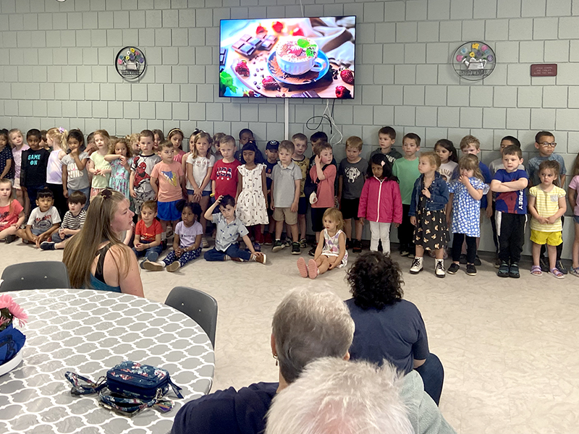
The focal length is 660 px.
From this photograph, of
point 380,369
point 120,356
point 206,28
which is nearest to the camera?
point 380,369

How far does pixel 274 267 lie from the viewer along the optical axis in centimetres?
651

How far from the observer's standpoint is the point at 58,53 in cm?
840

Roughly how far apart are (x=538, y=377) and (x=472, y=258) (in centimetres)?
246

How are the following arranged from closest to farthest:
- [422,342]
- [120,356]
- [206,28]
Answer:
[120,356]
[422,342]
[206,28]

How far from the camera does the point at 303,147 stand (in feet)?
23.8

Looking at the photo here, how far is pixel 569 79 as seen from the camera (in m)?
6.53

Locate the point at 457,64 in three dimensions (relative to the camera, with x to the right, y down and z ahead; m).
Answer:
(1.75, -1.59, 6.85)

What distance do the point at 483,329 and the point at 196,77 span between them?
15.3ft

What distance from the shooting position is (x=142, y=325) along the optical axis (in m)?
2.84

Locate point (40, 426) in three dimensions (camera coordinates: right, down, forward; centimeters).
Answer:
(-76, 64, 202)

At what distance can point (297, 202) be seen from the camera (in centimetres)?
707

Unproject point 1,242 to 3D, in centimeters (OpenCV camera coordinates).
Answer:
(-329, 29, 758)

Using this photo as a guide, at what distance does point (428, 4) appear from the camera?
6874 mm

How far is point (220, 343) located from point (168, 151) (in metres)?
3.33

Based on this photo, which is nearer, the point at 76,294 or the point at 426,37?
the point at 76,294

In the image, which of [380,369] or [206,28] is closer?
[380,369]

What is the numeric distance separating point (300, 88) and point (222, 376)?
406cm

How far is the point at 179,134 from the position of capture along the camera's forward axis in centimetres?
768

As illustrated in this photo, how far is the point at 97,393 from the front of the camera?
2.22 metres

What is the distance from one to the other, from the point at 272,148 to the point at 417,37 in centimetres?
195

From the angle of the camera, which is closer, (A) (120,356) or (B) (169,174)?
(A) (120,356)

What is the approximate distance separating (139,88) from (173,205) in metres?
1.73
